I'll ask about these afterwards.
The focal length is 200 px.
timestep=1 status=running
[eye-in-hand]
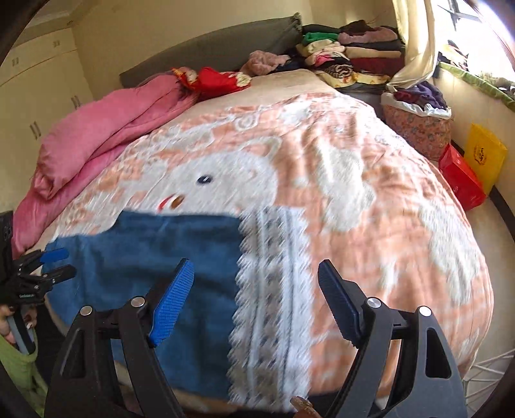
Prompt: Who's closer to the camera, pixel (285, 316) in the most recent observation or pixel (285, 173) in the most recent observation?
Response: pixel (285, 316) in the most recent observation

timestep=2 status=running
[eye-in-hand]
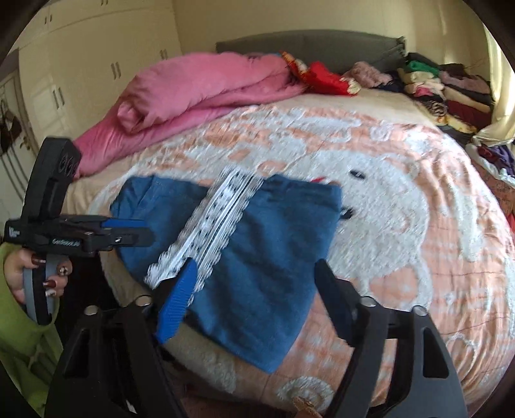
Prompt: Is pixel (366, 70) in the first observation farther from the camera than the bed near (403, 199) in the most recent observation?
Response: yes

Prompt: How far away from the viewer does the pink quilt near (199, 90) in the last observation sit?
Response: 21.4 in

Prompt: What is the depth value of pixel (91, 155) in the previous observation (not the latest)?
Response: 21.5 in

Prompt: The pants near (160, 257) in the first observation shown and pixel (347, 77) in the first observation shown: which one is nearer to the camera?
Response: the pants near (160, 257) in the first observation shown

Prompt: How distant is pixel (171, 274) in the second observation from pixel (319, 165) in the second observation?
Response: 11.8 in

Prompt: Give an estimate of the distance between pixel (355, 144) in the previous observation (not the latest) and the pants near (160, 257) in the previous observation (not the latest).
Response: 13.9 in

